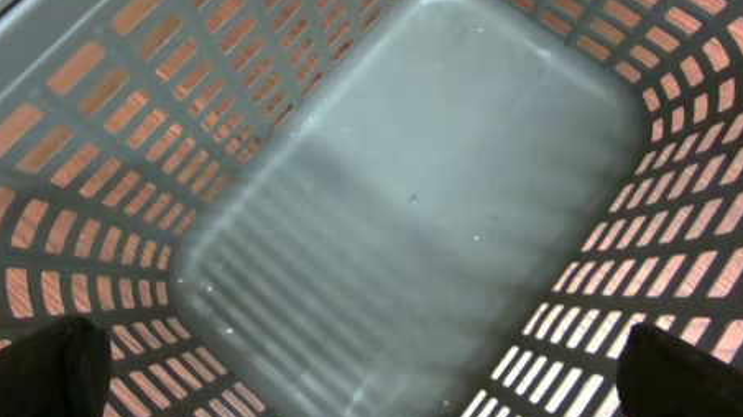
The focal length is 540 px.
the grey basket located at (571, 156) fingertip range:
33 centimeters
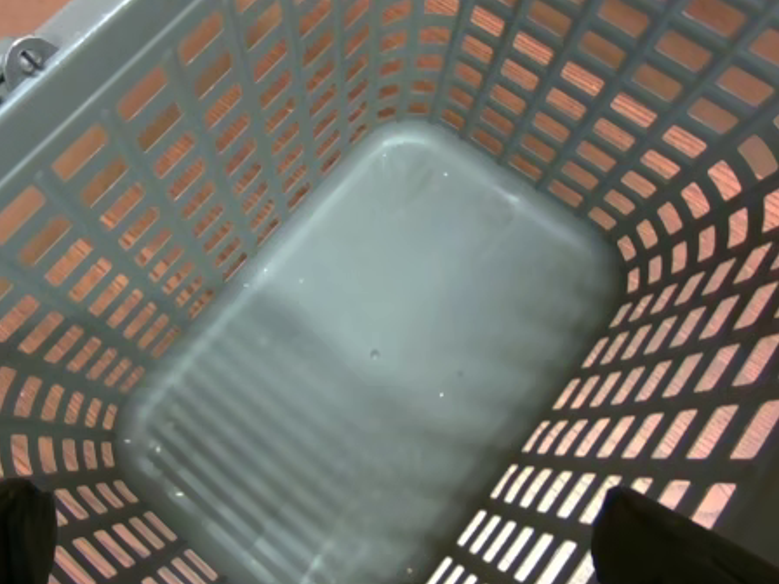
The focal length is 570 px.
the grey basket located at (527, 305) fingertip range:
31 centimeters
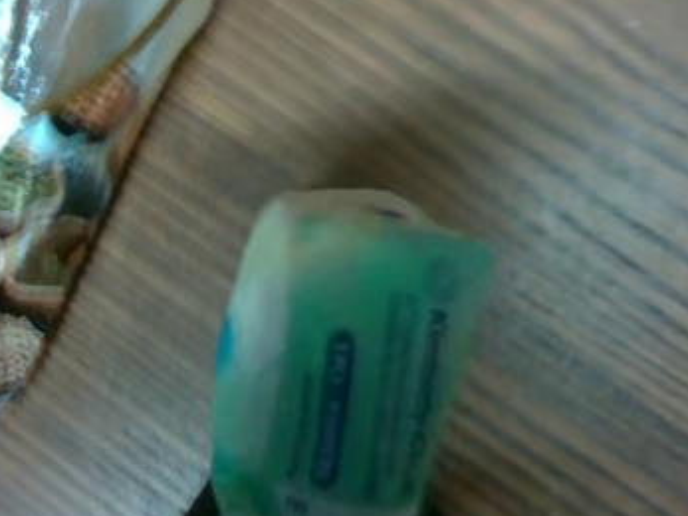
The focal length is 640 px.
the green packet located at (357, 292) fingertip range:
4 centimeters
